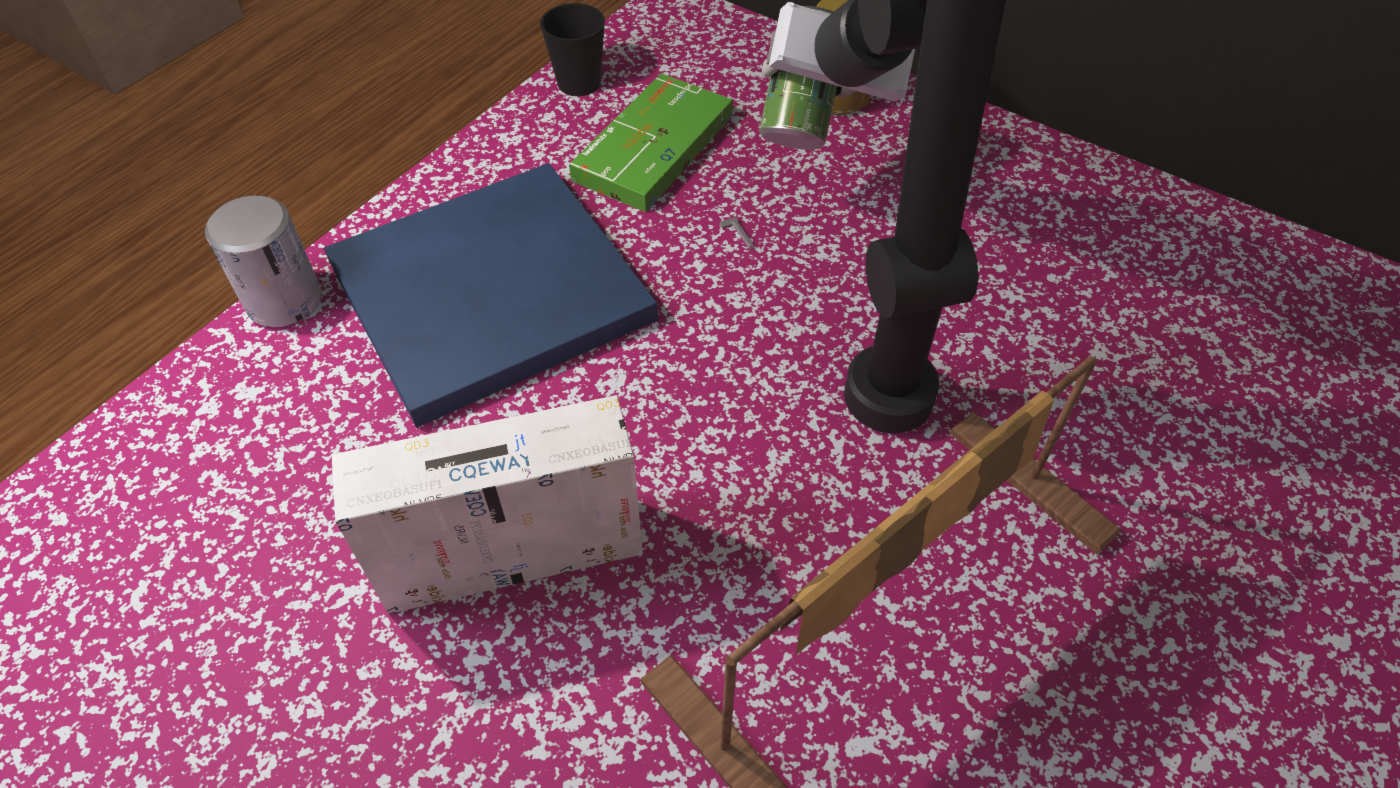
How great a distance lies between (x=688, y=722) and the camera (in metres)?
0.741

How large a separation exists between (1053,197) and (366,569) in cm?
80.4

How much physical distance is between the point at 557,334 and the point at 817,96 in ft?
1.096

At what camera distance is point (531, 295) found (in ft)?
3.200

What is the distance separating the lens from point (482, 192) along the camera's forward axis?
1063 millimetres

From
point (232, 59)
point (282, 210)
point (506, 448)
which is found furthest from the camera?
point (232, 59)

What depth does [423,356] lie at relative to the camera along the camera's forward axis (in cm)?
92.9

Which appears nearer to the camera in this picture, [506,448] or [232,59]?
[506,448]

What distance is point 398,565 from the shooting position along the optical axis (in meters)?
0.751

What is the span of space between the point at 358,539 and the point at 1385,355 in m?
0.946

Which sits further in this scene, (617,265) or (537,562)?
(617,265)

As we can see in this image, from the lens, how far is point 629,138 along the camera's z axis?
111.9 cm

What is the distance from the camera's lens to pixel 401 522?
707mm

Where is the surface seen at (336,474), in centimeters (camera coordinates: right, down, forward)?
(-25.6, 5.7, 70.8)

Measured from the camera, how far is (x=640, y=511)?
2.828 ft

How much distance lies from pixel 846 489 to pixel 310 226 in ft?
5.620

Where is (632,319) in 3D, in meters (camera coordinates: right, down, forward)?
(-0.065, -0.072, 0.969)
